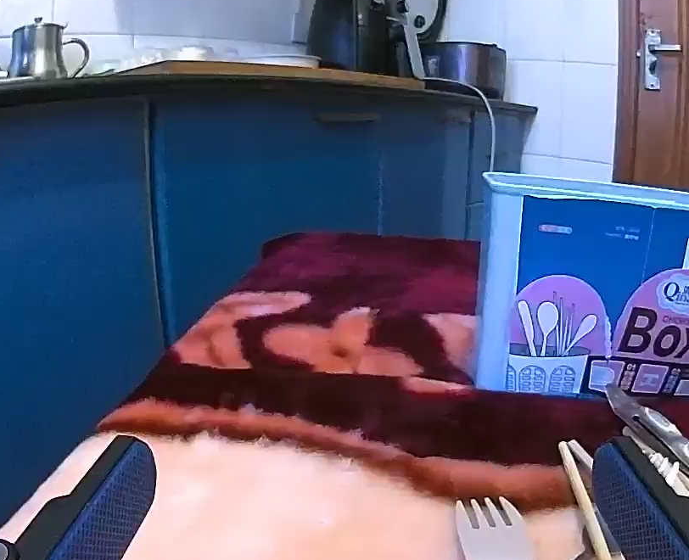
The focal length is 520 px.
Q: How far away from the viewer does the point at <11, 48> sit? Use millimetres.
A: It's about 782 mm away.
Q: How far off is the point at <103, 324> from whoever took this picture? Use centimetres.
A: It's roughly 56.6 cm from the lens.
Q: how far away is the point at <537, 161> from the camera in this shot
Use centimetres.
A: The point at <537, 161> sits about 150.1 cm away.
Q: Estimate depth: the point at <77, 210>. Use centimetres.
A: 51.4 cm.
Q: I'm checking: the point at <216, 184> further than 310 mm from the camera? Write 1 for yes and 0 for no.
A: 1
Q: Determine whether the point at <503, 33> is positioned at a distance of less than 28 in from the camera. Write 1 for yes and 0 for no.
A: 0
